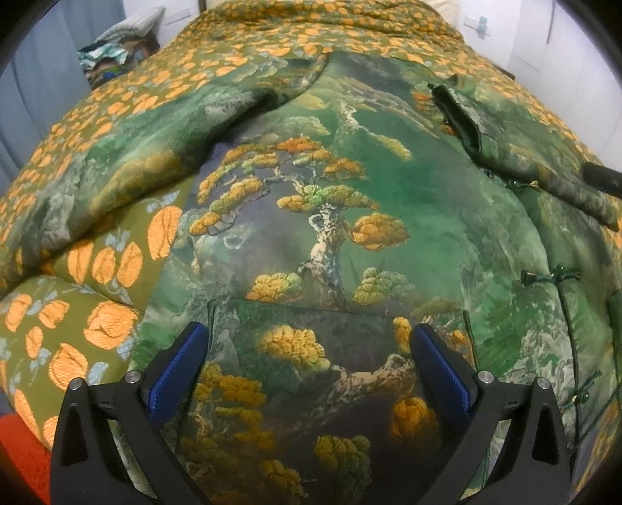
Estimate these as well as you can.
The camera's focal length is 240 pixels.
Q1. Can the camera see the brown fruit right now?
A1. No

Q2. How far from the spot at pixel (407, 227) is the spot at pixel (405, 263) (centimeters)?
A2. 2.5 cm

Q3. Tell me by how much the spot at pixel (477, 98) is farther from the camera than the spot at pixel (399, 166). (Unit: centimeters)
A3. 10.3 cm

